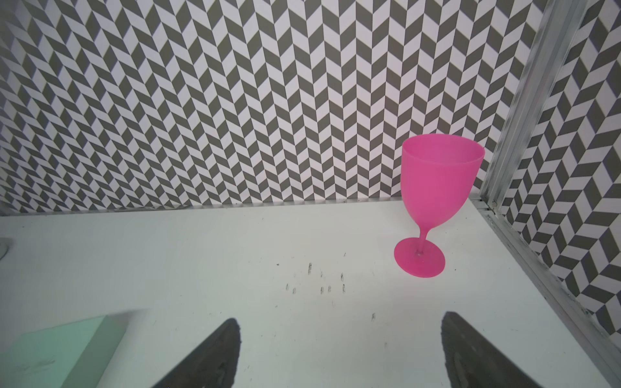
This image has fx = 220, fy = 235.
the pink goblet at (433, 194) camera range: 0.24 m
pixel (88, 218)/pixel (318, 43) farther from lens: pixel (88, 218)
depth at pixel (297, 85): 0.38 m
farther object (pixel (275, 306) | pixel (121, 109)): pixel (121, 109)
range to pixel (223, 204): 0.51 m
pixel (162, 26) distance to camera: 0.34 m
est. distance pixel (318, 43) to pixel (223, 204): 0.37 m
